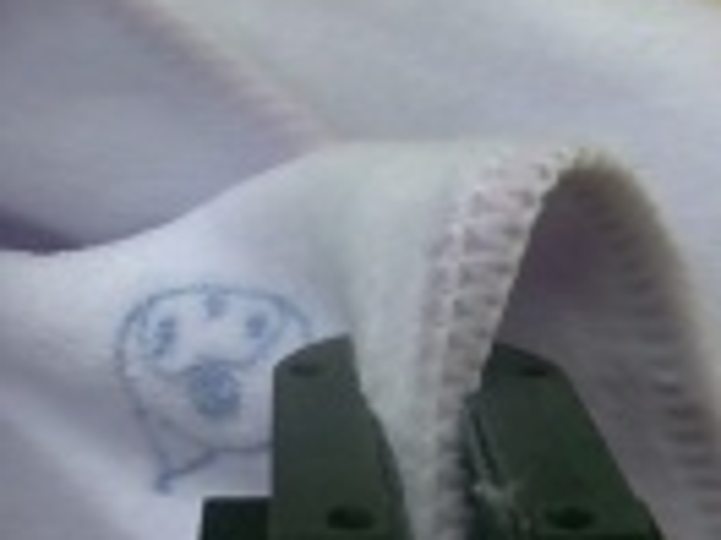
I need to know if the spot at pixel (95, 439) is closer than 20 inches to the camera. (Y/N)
Y

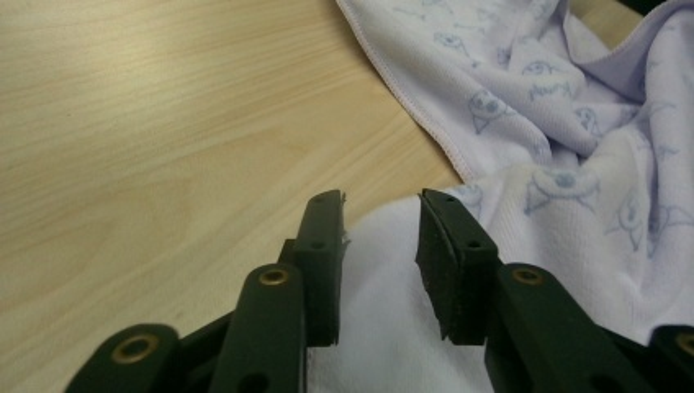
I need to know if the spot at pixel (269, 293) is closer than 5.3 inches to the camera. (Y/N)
Y

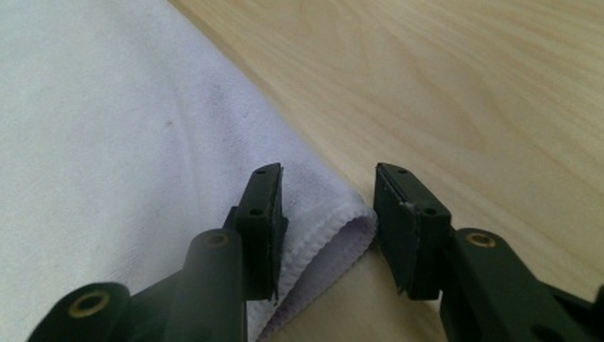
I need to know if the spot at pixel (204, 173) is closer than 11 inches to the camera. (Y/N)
Y

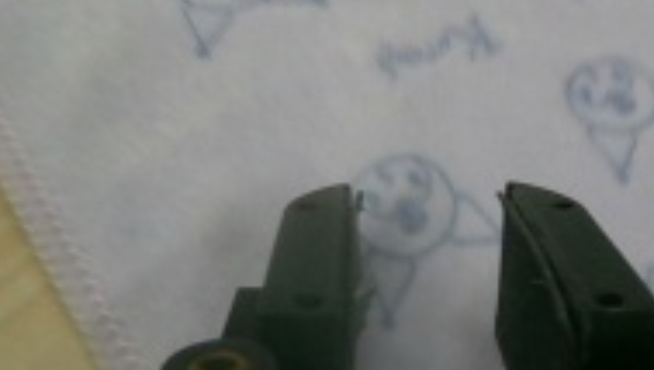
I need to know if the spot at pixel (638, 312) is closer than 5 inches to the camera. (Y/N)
Y

